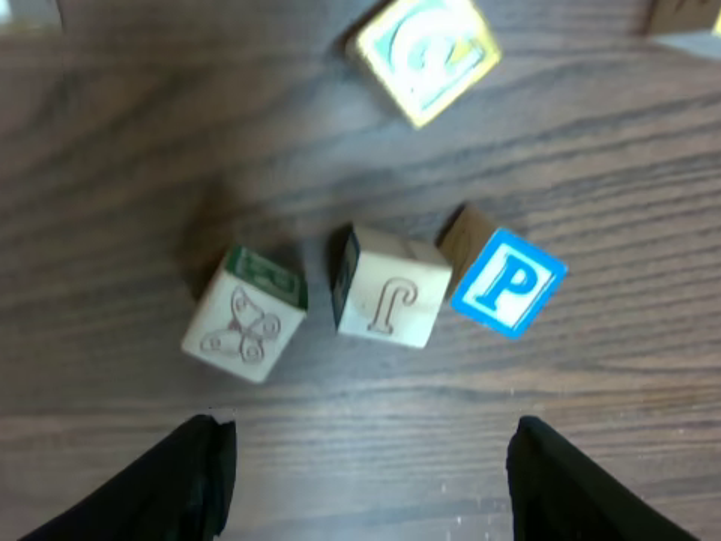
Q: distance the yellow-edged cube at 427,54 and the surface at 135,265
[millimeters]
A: Somewhere around 120 mm.
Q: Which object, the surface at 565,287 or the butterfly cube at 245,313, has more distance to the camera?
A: The surface at 565,287 is deeper.
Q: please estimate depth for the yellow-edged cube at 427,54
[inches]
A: Maybe 5.1 in.
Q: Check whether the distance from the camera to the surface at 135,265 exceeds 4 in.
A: yes
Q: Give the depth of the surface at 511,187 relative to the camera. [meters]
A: Maybe 0.178 m.
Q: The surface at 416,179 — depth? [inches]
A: 6.8 in.
